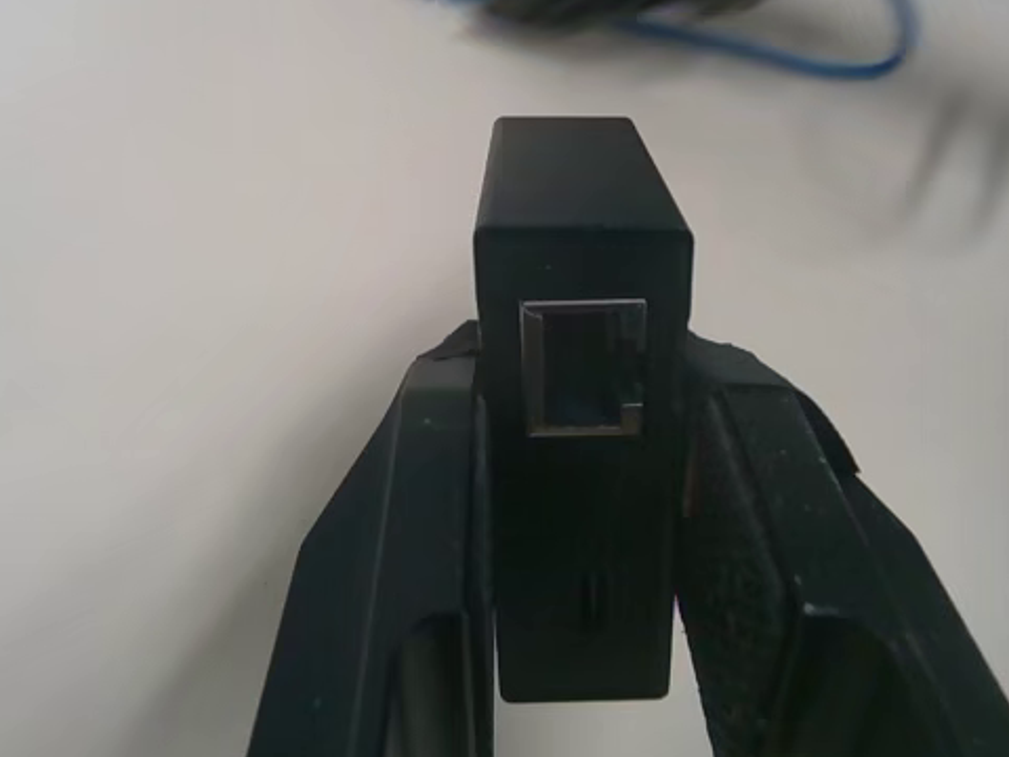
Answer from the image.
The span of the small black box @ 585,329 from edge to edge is 2 centimetres.
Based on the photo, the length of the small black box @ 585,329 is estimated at 7 centimetres.
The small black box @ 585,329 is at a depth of 8 centimetres.
